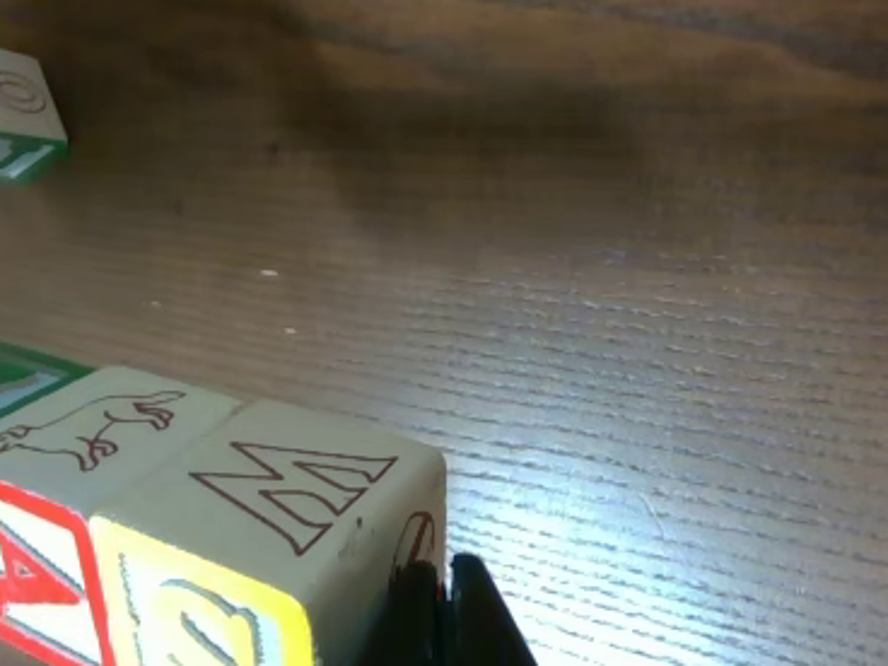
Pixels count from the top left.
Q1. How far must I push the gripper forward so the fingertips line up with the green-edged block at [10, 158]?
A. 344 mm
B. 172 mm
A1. B. 172 mm

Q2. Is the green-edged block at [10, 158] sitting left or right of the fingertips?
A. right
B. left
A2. B. left

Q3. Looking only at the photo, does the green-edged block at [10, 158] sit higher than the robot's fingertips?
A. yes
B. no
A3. A. yes

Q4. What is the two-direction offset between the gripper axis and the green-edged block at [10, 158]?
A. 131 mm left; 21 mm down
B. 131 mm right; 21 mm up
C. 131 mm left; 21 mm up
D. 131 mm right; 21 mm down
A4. C. 131 mm left; 21 mm up

